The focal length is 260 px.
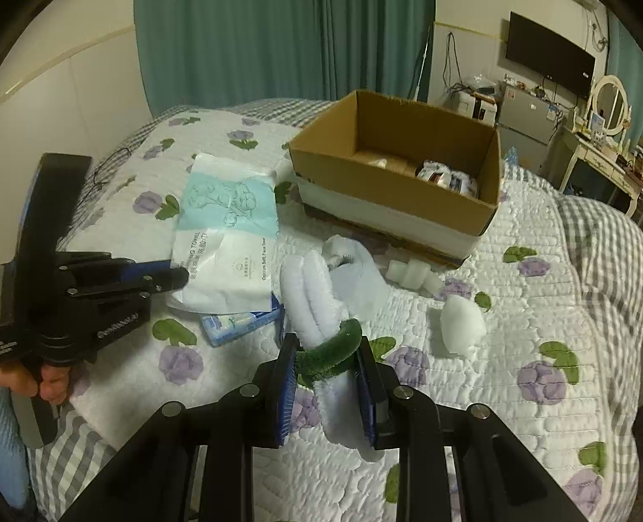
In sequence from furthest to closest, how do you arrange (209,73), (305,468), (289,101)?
(209,73), (289,101), (305,468)

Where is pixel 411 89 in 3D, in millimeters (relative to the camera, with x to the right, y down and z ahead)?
(711, -1392, 1659)

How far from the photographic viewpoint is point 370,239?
0.32 metres

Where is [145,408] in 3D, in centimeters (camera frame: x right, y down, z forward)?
(-14.6, 11.8, 15.0)

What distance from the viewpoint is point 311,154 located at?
0.806ft

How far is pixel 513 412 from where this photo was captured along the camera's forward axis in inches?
4.99

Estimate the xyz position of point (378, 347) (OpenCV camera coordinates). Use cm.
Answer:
(5.1, 7.7, 21.7)

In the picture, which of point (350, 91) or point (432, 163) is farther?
point (350, 91)

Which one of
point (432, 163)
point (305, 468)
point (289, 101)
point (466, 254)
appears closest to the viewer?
point (305, 468)

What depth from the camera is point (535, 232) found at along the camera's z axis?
0.849ft

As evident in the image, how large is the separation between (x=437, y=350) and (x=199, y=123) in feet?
1.75

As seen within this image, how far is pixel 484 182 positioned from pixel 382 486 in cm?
33.8

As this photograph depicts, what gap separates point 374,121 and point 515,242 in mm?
271

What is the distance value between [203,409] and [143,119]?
1166 mm

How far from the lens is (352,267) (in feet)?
0.65

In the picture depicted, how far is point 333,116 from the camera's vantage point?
1.002 feet

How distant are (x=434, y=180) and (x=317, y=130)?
0.15 metres

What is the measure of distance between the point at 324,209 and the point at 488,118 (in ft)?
5.27

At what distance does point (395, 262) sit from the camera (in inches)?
10.59

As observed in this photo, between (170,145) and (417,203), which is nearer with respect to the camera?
(417,203)

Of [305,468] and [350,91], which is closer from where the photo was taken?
[305,468]

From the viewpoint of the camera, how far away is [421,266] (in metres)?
0.26

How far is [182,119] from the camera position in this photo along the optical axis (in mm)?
425
